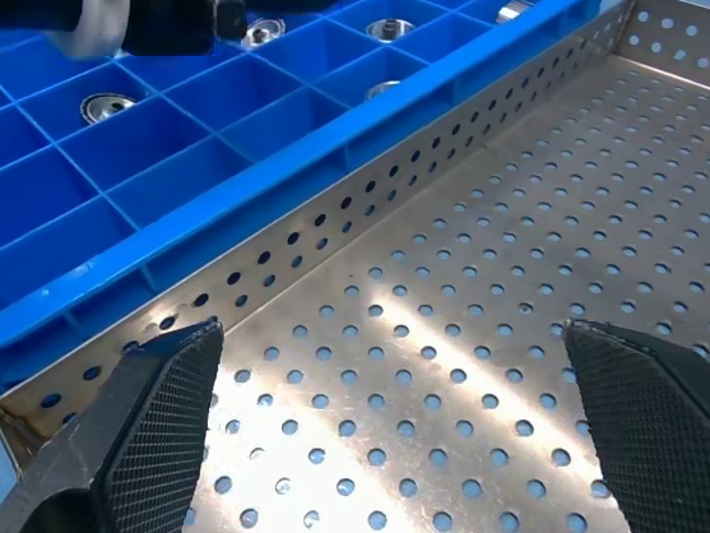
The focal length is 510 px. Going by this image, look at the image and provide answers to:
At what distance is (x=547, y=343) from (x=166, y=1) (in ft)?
0.652

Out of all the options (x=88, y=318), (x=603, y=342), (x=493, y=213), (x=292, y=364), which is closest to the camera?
(x=603, y=342)

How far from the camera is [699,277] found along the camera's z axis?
0.808 feet

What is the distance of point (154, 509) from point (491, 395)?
0.536 feet

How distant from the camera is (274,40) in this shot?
0.977ft

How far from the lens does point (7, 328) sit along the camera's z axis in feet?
0.504

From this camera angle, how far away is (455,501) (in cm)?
17.9

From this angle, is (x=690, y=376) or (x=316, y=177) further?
(x=316, y=177)

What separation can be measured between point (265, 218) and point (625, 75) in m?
0.290

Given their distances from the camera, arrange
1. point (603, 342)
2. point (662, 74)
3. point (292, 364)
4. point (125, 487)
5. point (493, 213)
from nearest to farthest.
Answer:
point (125, 487) < point (603, 342) < point (292, 364) < point (493, 213) < point (662, 74)

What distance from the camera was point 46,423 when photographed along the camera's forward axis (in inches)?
6.90

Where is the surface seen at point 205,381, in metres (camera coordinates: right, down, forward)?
(-0.028, 0.022, 0.093)

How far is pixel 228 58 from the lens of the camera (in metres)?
0.314

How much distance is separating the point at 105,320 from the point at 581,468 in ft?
0.598

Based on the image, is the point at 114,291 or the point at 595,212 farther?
the point at 595,212

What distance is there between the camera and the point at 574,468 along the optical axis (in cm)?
18.6

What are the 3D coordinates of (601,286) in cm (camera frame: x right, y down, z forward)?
(11.7, 1.0, 24.4)

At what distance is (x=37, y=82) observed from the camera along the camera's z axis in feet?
0.983

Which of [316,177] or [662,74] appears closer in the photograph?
[316,177]

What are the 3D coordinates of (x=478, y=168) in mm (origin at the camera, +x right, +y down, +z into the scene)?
(71, -57, 298)

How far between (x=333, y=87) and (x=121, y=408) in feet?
0.809

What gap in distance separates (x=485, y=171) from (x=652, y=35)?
0.173 metres

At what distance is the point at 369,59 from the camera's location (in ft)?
0.958
